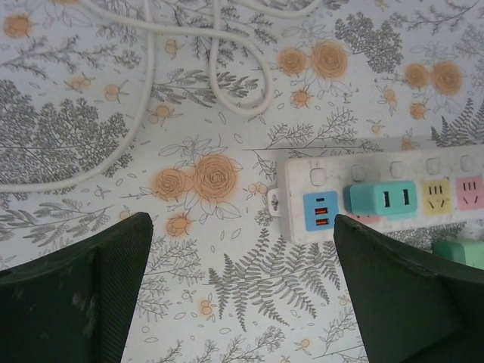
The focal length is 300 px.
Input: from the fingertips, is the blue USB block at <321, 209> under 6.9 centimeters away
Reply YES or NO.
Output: NO
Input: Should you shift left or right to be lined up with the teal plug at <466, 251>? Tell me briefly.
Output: right
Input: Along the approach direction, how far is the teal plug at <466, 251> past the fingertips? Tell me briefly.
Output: 6.2 centimeters along the approach axis.
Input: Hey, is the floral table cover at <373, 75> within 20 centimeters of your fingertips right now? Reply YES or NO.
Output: NO
